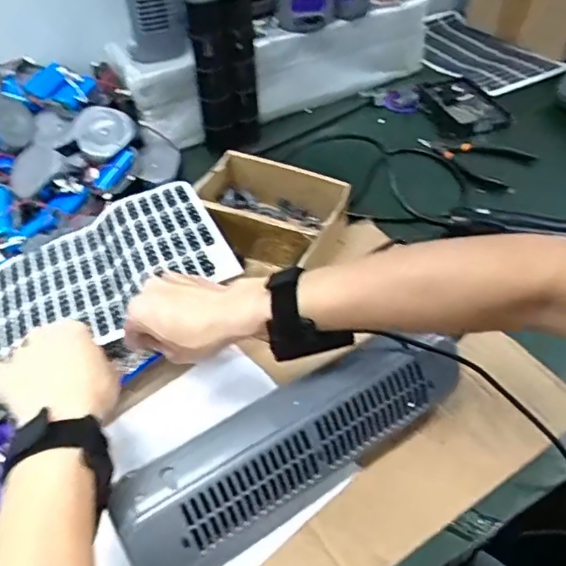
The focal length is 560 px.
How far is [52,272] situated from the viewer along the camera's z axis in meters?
0.587

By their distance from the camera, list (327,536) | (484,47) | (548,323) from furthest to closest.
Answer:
(484,47) > (327,536) > (548,323)

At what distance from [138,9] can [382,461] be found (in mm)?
623

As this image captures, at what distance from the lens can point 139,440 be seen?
0.494 m

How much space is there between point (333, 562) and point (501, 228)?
0.421 metres

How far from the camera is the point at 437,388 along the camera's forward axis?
1.593 feet

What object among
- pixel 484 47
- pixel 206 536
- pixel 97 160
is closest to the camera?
pixel 206 536

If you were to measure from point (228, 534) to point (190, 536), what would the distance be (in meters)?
0.031

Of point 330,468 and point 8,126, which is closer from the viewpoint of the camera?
point 330,468

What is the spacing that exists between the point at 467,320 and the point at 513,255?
0.172ft

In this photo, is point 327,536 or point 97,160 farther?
point 97,160

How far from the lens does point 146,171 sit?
0.743m

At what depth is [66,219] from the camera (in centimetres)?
66.9

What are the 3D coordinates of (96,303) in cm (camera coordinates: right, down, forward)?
(-18.5, 2.0, 55.0)

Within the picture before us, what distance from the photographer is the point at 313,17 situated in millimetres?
808

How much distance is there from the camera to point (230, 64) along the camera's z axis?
747 millimetres

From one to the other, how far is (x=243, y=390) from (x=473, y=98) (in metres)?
0.631

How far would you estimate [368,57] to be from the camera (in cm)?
93.6

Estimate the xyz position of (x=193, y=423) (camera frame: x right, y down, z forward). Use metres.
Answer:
(-0.080, 0.126, 0.502)

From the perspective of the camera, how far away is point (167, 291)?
1.435ft

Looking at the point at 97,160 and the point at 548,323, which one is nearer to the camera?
the point at 548,323

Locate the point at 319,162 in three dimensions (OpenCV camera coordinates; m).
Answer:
(0.055, -0.182, 0.835)

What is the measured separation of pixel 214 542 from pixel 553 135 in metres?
0.721
